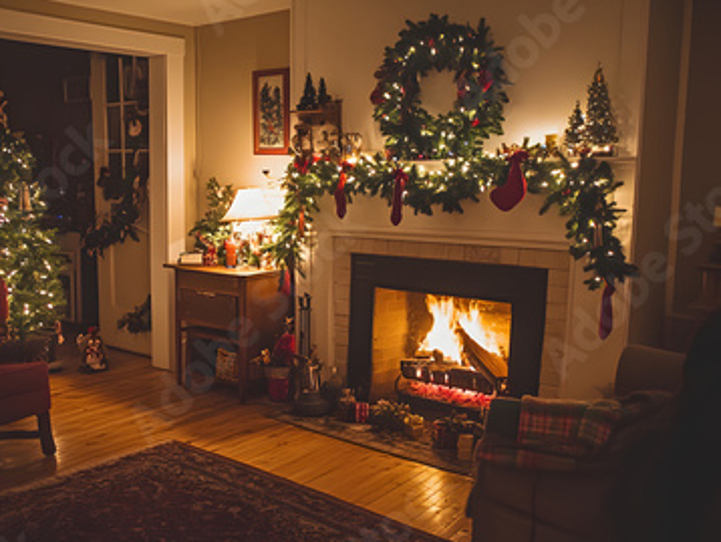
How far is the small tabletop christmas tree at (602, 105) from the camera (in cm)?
340.8
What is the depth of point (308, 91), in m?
4.59
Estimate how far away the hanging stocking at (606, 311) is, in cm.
343.6
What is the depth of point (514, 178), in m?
3.62
